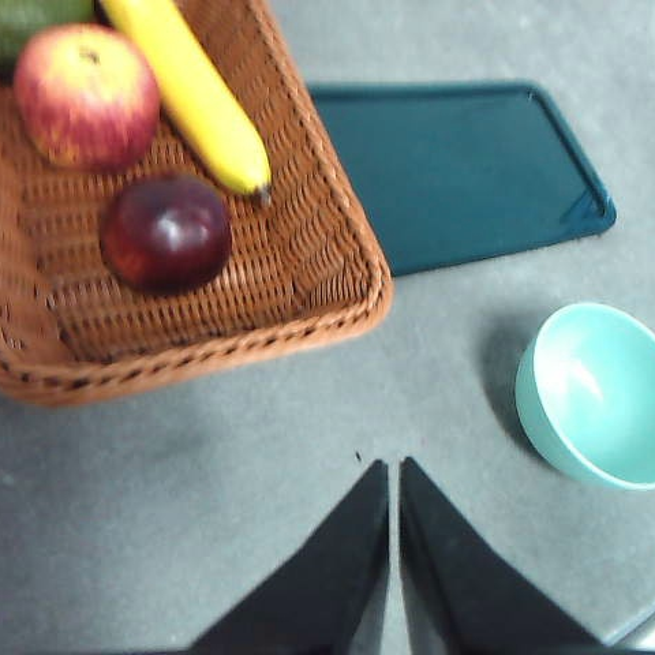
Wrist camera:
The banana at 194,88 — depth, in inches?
14.0 in

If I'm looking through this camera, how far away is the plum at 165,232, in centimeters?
29.3 cm

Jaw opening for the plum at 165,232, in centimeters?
6.3 cm

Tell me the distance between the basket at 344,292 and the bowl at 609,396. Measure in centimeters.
21.7 cm

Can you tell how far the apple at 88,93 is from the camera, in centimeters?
30.2 cm

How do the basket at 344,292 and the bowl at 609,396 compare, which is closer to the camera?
the basket

